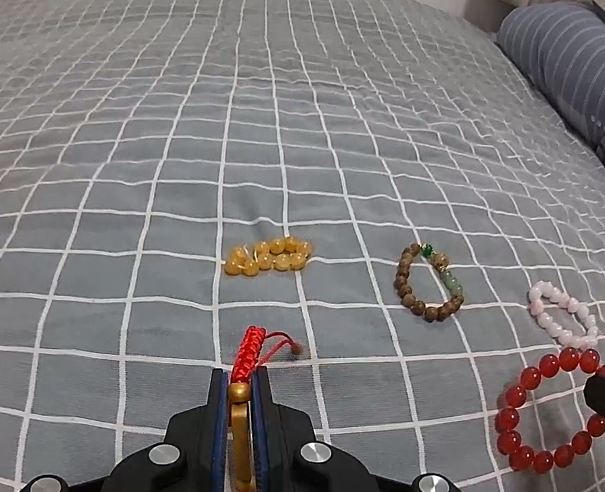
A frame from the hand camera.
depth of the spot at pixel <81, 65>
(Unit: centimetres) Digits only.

45.1

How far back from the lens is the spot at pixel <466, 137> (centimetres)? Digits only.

46.3

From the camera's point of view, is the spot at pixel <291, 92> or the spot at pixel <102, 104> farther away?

spot at pixel <291, 92>

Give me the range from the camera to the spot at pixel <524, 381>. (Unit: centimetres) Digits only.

19.9

